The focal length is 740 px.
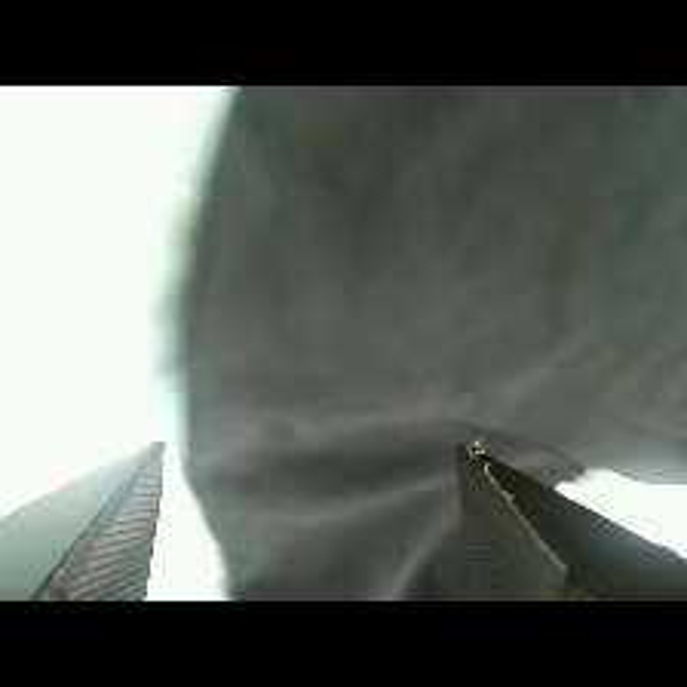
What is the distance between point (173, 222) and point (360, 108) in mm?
53

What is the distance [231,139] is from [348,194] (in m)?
0.039

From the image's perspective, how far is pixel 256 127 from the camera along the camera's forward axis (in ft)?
0.536

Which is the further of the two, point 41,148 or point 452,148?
point 452,148

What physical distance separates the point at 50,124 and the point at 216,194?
40 millimetres

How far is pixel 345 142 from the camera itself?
17.9cm

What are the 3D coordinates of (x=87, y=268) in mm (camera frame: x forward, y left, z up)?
(160, 51, 19)

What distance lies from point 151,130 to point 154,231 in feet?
0.076

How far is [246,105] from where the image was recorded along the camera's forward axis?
159 millimetres

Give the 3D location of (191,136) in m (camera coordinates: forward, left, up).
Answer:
(0.156, 0.027, 0.046)

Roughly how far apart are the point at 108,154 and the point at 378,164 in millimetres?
71

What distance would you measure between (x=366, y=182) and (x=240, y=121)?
42 mm

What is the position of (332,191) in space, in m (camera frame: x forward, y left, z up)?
(0.186, -0.003, 0.041)

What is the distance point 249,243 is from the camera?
181 millimetres

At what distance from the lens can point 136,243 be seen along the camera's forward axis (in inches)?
6.43

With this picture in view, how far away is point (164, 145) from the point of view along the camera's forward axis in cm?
15.4

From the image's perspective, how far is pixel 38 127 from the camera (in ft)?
0.450

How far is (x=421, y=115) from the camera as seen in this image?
18.8cm

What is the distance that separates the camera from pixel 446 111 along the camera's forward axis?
0.192 meters
